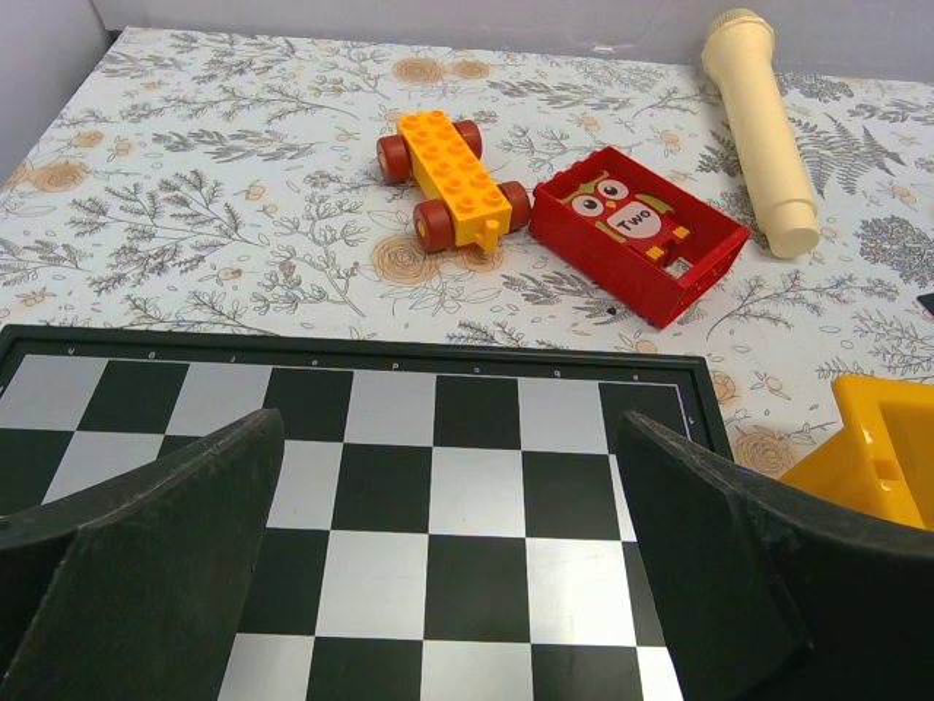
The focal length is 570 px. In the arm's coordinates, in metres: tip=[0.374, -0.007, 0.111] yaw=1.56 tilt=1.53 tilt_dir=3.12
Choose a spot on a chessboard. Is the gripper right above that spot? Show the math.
Chessboard: pixel (467, 511)
Going straight down, the gripper lands at: (439, 530)
Error right in the image: about 0.011 m
Error up in the image: about 0.007 m
Image right, in the arm's axes = (cos(yaw), sin(yaw)) = (cos(1.56), sin(1.56)) = (0.011, 1.000)
Image up, in the arm's axes = (-sin(yaw), cos(yaw)) = (-1.000, 0.011)
Move = error right * image right + error up * image up = 0.011 * (0.011, 1.000) + 0.007 * (-1.000, 0.011) = (-0.007, 0.011) m
New position = tip + move = (0.374, -0.007) + (-0.007, 0.011) = (0.367, 0.004) m
Length of the move = sqrt((-0.007)^2 + 0.011^2) = 0.013 m
Lined up (within 0.02 m)? 0.013 < 0.02, so yes
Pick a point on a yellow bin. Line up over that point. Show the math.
Yellow bin: pixel (877, 453)
Going straight down, the gripper lands at: (439, 530)
Error right in the image: about 0.131 m
Error up in the image: about 0.003 m
Image right, in the arm's axes = (cos(yaw), sin(yaw)) = (cos(1.56), sin(1.56)) = (0.011, 1.000)
Image up, in the arm's axes = (-sin(yaw), cos(yaw)) = (-1.000, 0.011)
Move = error right * image right + error up * image up = 0.131 * (0.011, 1.000) + 0.003 * (-1.000, 0.011) = (-0.002, 0.131) m
New position = tip + move = (0.374, -0.007) + (-0.002, 0.131) = (0.372, 0.124) m
Length of the move = sqrt((-0.002)^2 + 0.131^2) = 0.131 m
Lined up before the move (within 0.02 m)? 0.131 >= 0.02, so no
